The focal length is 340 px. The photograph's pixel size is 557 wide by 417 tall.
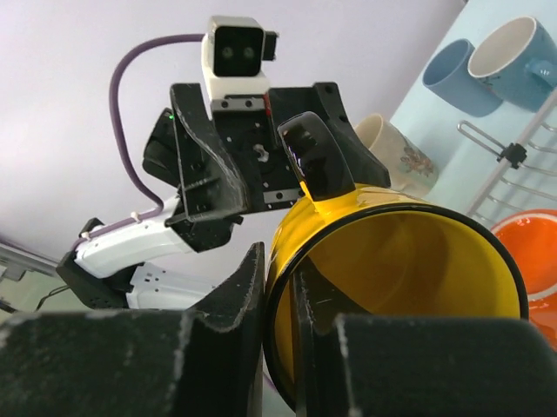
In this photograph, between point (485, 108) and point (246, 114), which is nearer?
point (246, 114)

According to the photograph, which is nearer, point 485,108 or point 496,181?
point 496,181

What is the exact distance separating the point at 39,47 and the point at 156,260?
1.623 feet

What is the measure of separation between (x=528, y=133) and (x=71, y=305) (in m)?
0.918

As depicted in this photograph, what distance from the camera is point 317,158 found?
0.403ft

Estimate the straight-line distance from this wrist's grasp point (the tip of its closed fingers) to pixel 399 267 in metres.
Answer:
0.072

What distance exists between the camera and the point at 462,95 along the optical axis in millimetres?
490

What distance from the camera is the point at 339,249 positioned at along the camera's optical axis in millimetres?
187

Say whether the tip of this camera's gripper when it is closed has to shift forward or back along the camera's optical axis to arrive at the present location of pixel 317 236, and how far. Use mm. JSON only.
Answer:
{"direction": "back", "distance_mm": 35}

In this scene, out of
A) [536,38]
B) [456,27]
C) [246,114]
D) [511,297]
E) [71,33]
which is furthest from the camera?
[456,27]

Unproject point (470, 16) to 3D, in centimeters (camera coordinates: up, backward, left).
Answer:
(39.6, -68.3, -38.2)

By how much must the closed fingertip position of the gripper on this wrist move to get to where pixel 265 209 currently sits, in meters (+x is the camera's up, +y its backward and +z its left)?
(0.018, -0.120, 0.013)

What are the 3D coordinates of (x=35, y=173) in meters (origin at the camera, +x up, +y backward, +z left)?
(0.079, -0.705, 0.518)

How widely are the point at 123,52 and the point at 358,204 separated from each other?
0.716 m

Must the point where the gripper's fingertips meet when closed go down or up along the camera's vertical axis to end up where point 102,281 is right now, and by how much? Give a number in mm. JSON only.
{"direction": "down", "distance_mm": 86}

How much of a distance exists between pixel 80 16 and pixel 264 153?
0.591 meters

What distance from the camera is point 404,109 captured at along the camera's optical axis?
2.404ft

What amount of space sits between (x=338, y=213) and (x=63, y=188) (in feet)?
2.580

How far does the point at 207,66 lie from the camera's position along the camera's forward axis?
28.8 centimetres

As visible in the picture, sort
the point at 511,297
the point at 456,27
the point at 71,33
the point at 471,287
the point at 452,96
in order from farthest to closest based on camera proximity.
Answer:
the point at 456,27 → the point at 71,33 → the point at 452,96 → the point at 471,287 → the point at 511,297

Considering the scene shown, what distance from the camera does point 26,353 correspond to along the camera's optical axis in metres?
0.032

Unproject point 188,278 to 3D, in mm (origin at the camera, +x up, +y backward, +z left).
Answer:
(-111, -557, 154)

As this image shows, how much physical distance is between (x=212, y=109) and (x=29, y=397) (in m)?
0.267

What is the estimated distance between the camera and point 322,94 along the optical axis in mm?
282

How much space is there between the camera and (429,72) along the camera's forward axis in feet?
1.719

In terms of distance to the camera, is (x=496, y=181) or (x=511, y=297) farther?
(x=496, y=181)

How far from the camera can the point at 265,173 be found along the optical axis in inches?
11.32
